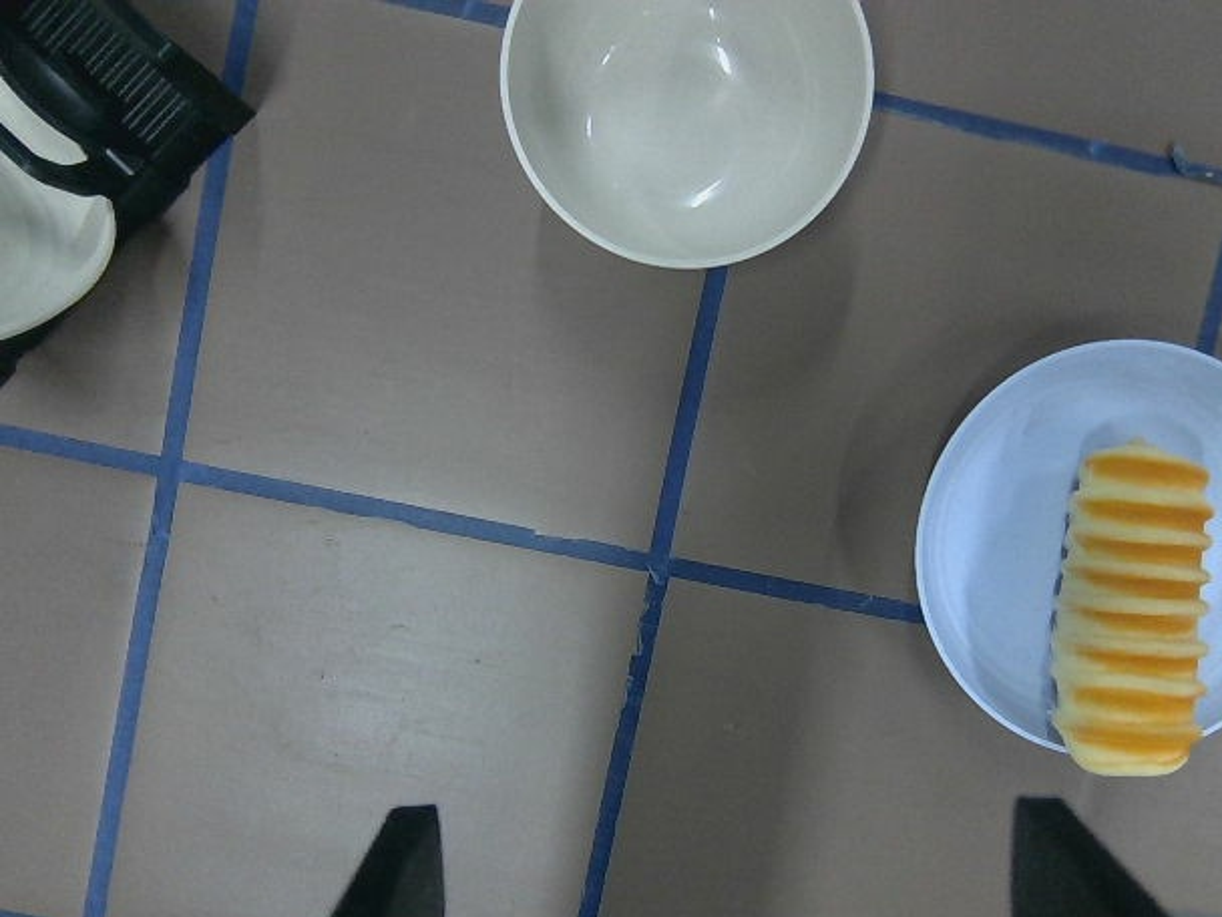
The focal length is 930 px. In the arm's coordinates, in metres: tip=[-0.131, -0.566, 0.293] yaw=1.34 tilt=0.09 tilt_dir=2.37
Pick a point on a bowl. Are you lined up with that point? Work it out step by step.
Bowl: pixel (686, 129)
Spot straight below the gripper: (649, 584)
Error right in the picture ≈ 0.021 m
Error up in the picture ≈ 0.214 m
Picture right, in the arm's axes = (cos(yaw), sin(yaw)) = (cos(1.34), sin(1.34)) = (0.229, 0.973)
Picture up, in the arm's axes = (-sin(yaw), cos(yaw)) = (-0.973, 0.229)
Move = error right × picture right + error up × picture up = 0.021 × (0.229, 0.973) + 0.214 × (-0.973, 0.229) = (-0.203, 0.069) m
Goal = tip + move = (-0.131, -0.566) + (-0.203, 0.069) = (-0.334, -0.497) m
Distance to move = √((-0.203)² + 0.069²) = 0.214 m
Lined up (within 0.02 m)? 0.214 ≥ 0.02, so no
